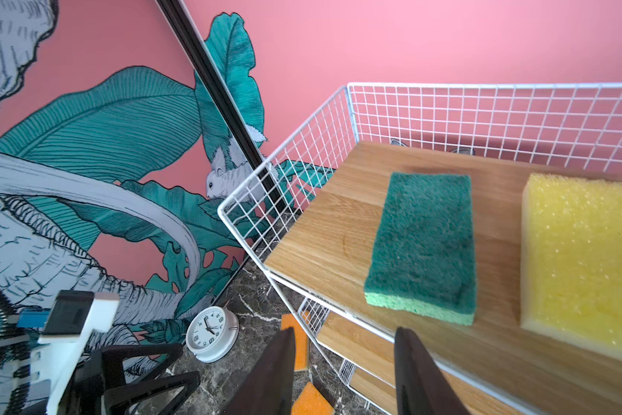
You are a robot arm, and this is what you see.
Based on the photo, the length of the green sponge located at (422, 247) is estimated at 11.3 cm.
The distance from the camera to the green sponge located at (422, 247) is 17.9 cm.
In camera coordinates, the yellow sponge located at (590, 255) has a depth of 14.8 cm.
